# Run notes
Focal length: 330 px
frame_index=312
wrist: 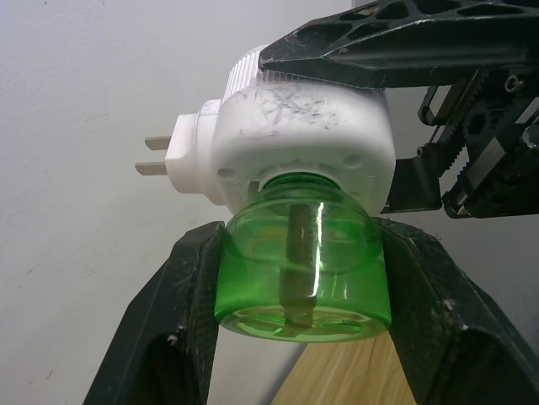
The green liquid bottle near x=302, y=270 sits 2.7 inches from the camera.
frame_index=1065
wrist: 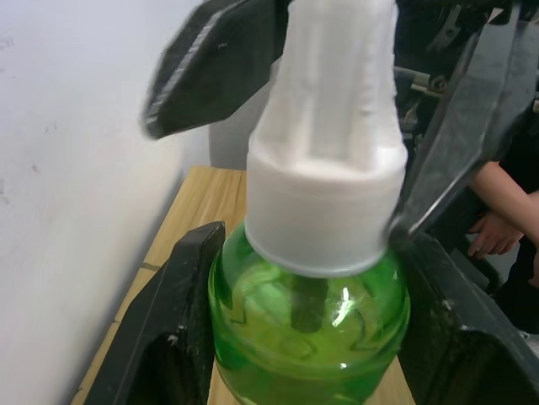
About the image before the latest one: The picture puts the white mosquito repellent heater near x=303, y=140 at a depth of 3.2 inches.
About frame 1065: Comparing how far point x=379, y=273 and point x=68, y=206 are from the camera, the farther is point x=68, y=206.
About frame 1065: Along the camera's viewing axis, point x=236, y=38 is 2.9 inches out.
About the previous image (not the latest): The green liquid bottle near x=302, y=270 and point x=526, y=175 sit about 3.0 inches from each other.
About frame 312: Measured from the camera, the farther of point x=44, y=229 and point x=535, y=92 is point x=44, y=229.
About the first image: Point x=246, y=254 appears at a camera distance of 3.0 inches.
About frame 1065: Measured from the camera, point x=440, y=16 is 3.9 inches away.
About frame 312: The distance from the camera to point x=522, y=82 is 3.3 inches.
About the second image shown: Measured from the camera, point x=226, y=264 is 2.7 inches away.
